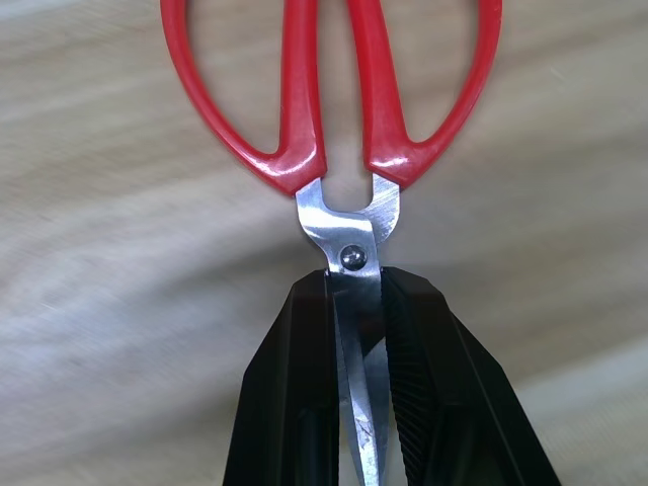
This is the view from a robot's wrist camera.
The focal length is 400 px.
Now find how far the red-handled scissors located at [303, 113] is from the surface at [111, 114].
A) 7.5 cm B) 5.1 cm C) 3.4 cm D) 2.3 cm
B) 5.1 cm
Quick one: depth of the red-handled scissors located at [303, 113]?
A) 10.0 cm B) 41.3 cm C) 20.3 cm
A) 10.0 cm
is the surface at [554, 426] further away than 4.4 cm from cam
A) Yes B) No
A) Yes
Please estimate how far the surface at [371, 48] lies from the surface at [182, 435].
A) 16.6 cm B) 24.5 cm C) 11.2 cm
C) 11.2 cm
Can you tell how far the surface at [371, 48] is from the camera?
A) 5.8 cm B) 18.3 cm C) 10.3 cm D) 32.5 cm
C) 10.3 cm
